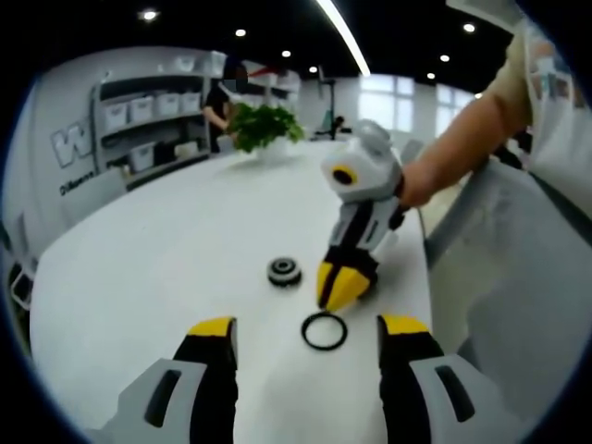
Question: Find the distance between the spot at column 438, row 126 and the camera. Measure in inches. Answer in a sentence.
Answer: I'd say 138.6 inches.

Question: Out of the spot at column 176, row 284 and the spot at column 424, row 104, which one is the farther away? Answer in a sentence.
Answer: That would be the spot at column 424, row 104.

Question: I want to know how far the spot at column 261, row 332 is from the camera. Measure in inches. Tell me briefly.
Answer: 7.0 inches from the camera.

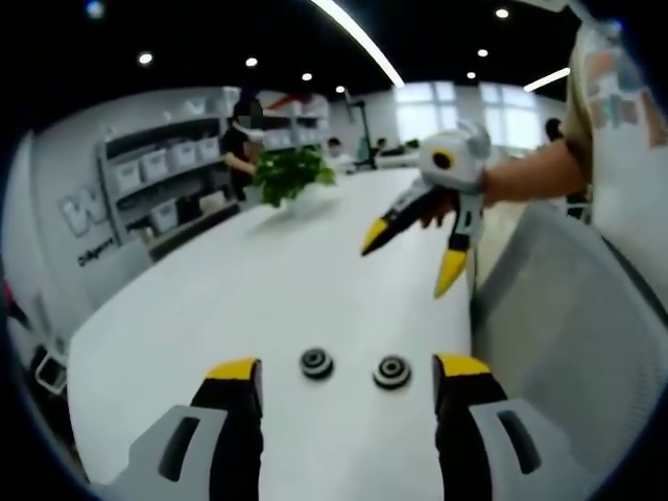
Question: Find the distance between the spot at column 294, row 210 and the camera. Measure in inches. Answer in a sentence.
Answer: I'd say 35.1 inches.

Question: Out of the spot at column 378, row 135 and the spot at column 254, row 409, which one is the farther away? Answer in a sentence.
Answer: That would be the spot at column 378, row 135.

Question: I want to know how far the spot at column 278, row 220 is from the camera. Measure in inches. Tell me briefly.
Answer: 35.6 inches from the camera.

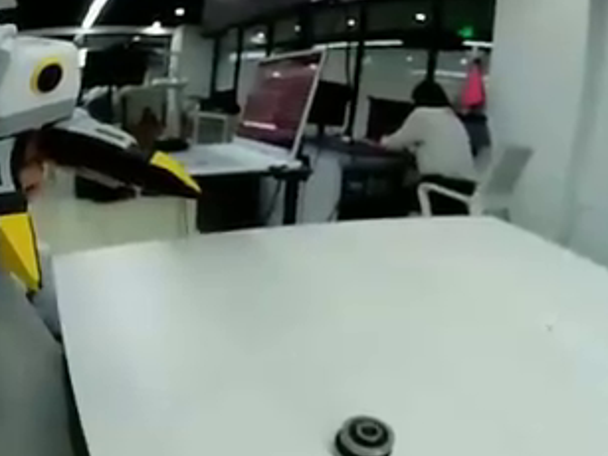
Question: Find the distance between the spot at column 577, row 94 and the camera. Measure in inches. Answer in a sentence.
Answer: I'd say 71.5 inches.

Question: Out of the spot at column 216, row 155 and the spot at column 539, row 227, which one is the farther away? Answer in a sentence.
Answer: That would be the spot at column 539, row 227.

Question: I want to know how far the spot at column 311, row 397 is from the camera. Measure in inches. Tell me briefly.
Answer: 13.3 inches from the camera.

